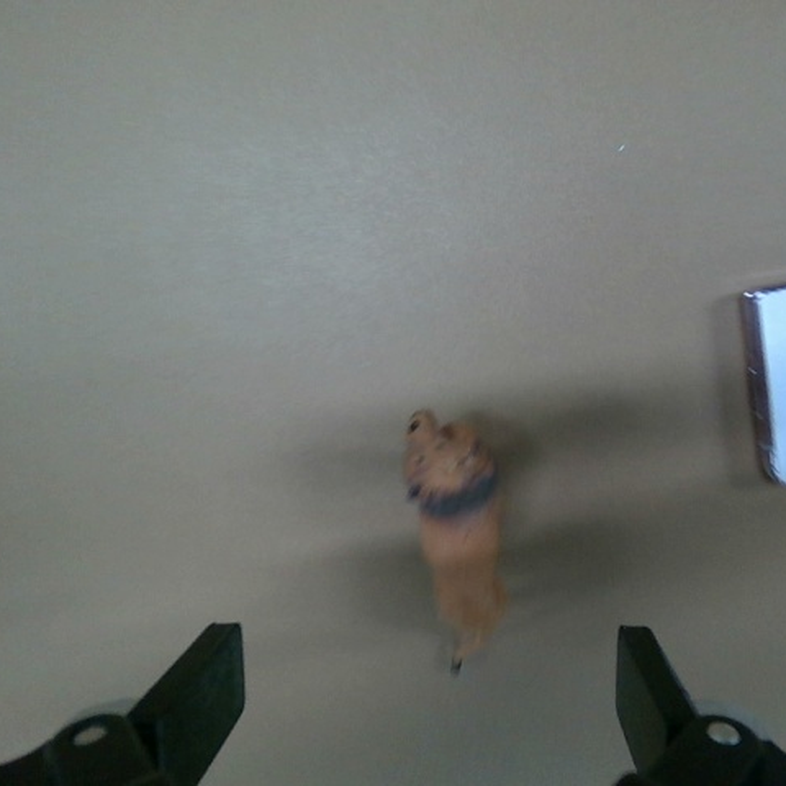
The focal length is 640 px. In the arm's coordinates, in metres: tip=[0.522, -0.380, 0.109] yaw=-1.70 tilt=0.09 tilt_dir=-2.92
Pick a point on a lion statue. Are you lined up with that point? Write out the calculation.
Lion statue: pixel (459, 534)
Going straight down, the gripper lands at: (437, 541)
Error right in the image ≈ 0.008 m
Error up in the image ≈ 0.003 m
Image right, in the arm's axes = (cos(yaw), sin(yaw)) = (cos(-1.70), sin(-1.70)) = (-0.129, -0.992)
Image up, in the arm's axes = (-sin(yaw), cos(yaw)) = (0.992, -0.129)
Move = error right × image right + error up × image up = 0.008 × (-0.129, -0.992) + 0.003 × (0.992, -0.129) = (0.002, -0.008) m
Target = tip + move = (0.522, -0.380) + (0.002, -0.008) = (0.524, -0.388) m
Distance to move = √(0.002² + (-0.008)²) = 0.008 m
Lined up (within 0.02 m)? 0.008 < 0.02, so yes
